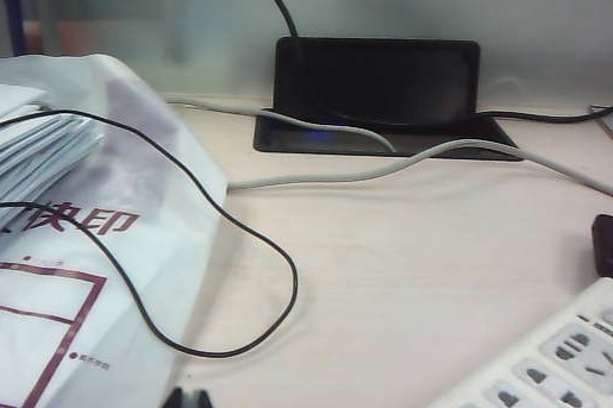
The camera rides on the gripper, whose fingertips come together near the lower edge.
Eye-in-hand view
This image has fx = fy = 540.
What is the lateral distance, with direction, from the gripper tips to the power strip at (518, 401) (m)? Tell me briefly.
Looks like 0.13 m to the right.
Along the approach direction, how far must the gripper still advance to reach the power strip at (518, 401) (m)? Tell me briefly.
Roughly 0.10 m.
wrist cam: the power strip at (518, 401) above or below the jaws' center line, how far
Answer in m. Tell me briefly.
Target offset 0.12 m down.
